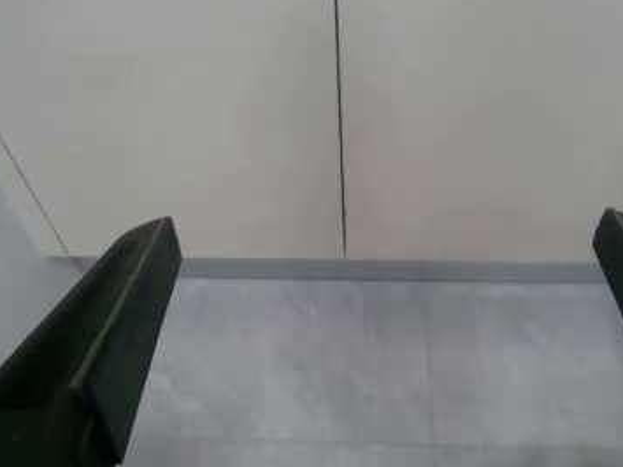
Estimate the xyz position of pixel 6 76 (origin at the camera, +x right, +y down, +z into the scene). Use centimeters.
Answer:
(-33.6, -17.3, 65.6)

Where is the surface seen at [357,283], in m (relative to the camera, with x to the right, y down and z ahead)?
(0.082, 0.087, 0.976)

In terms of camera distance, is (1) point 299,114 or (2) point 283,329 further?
(2) point 283,329

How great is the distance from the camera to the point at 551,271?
0.92m

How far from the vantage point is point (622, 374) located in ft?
2.66

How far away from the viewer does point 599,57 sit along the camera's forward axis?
580 millimetres

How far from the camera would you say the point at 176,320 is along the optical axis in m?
0.94

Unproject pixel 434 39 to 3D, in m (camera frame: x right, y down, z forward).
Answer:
(0.127, -0.197, 0.581)

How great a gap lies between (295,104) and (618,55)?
34.8 centimetres

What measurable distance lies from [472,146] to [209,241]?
1.290 feet

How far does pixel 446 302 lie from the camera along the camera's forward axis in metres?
0.93

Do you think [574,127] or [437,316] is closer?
[574,127]

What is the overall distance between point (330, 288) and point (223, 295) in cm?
18.3

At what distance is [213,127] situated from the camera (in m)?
0.69

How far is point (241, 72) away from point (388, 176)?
8.75 inches

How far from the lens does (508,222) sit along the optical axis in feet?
2.52

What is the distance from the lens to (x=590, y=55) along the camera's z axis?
57.9 cm

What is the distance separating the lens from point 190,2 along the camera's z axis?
0.57 meters

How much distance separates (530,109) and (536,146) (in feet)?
0.19

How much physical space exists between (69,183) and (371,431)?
0.53 m
